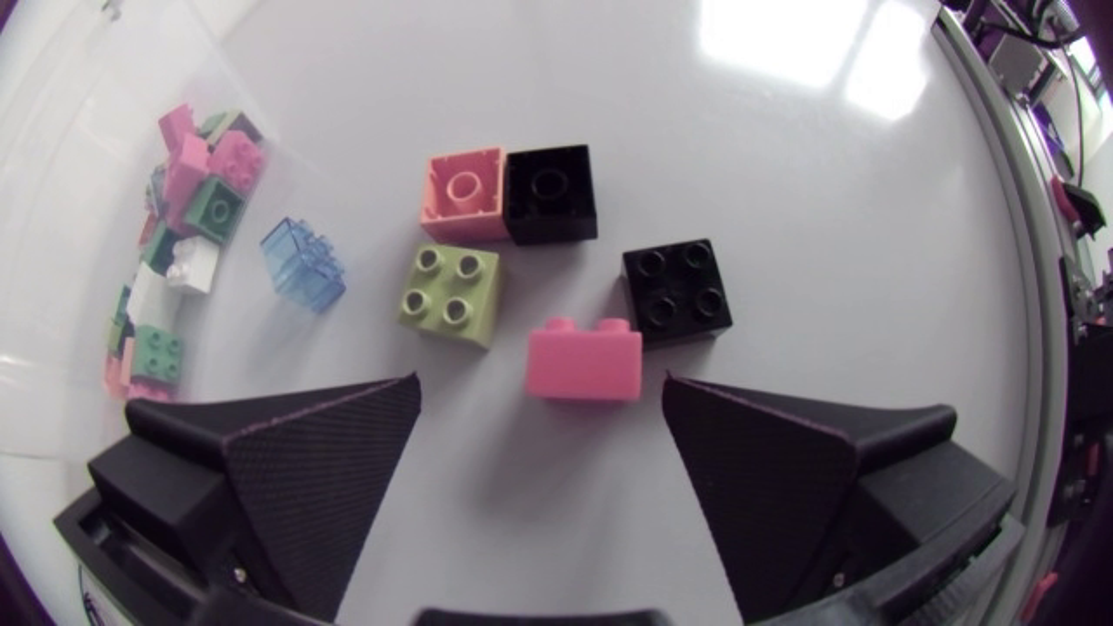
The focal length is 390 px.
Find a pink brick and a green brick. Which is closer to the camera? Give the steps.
Pink brick: pixel (585, 362), depth ≈ 10.7 cm
Green brick: pixel (454, 284), depth ≈ 13.5 cm
Comparison: 10.7 < 13.5
Closer to the camera: pink brick
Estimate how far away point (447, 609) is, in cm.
11.1
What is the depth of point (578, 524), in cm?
11.9
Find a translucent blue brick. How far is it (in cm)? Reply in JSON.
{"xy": [306, 272], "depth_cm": 14.1}
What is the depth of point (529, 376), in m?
0.109
